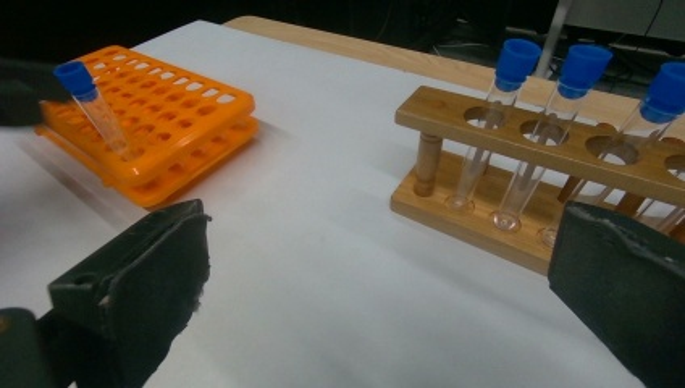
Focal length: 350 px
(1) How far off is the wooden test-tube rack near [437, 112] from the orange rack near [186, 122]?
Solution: ~19.9 cm.
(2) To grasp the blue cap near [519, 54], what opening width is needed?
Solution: ~1.5 cm.
